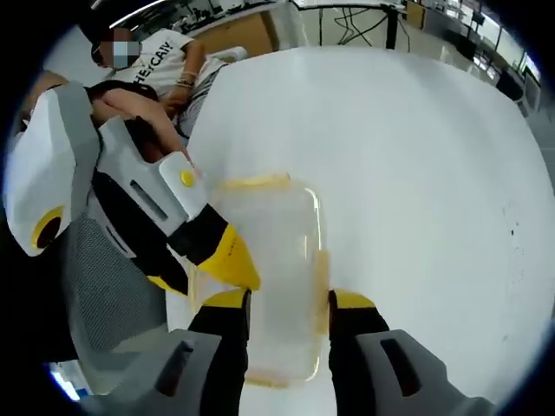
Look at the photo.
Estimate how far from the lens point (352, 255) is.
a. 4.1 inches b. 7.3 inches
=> b. 7.3 inches
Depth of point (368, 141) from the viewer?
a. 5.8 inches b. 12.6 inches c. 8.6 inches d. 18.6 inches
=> c. 8.6 inches
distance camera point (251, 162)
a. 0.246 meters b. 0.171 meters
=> a. 0.246 meters
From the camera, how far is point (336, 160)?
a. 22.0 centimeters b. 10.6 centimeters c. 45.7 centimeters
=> a. 22.0 centimeters
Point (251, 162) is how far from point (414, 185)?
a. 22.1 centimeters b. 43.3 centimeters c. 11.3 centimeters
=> a. 22.1 centimeters
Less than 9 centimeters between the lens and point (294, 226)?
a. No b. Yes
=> a. No
